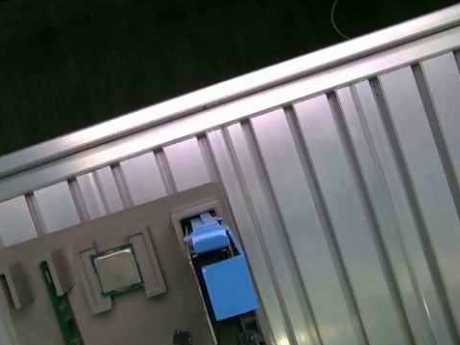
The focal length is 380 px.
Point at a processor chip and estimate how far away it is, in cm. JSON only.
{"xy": [115, 266], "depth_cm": 31.2}
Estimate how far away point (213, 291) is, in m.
0.18
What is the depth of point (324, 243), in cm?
33.5
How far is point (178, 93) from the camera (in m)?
1.12
